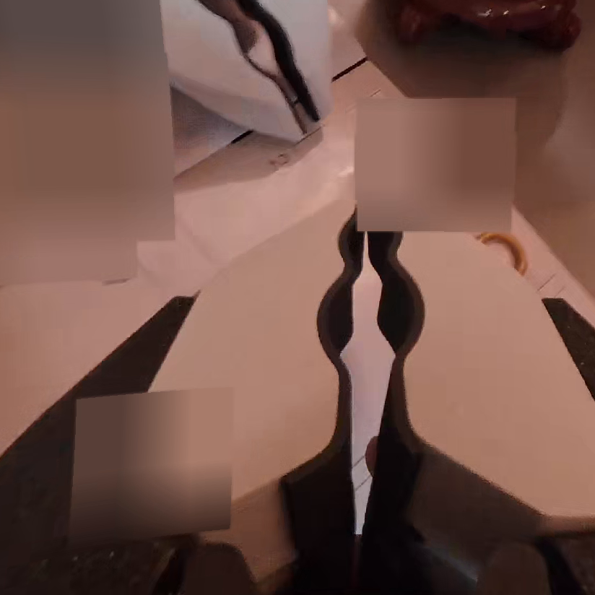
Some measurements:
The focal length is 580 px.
### Tell me how far into the scene pixel <326, 448> sits, measured from the camera.
approx. 7.3 centimetres

### How far is it from pixel <512, 475> over to pixel <213, 127>?
approx. 15.5 centimetres

### Measure pixel <471, 513> to pixel <326, 448>, straight line.
approx. 1.8 centimetres

### Which of these is closer to the viewer: pixel <512, 475> or pixel <565, 269>?
pixel <512, 475>

